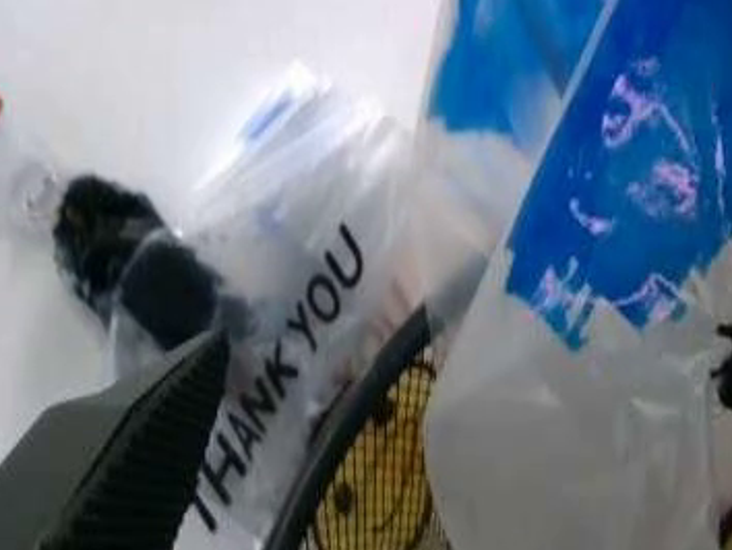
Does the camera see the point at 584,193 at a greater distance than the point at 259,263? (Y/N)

N

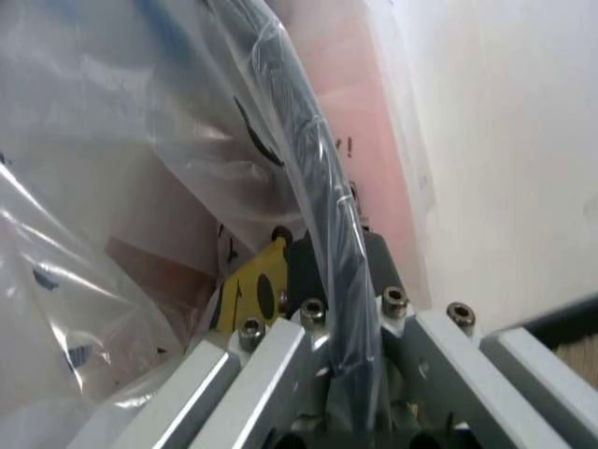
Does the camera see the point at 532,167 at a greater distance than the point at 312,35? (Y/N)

Y

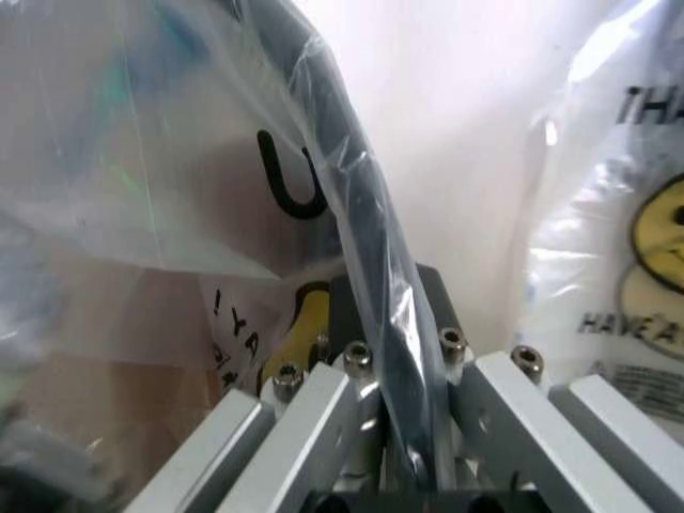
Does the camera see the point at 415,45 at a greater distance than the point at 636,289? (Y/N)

Y

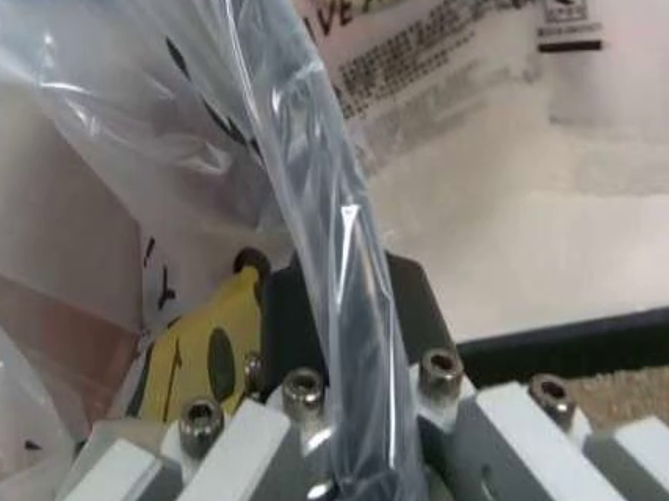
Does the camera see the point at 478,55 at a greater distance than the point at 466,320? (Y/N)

N

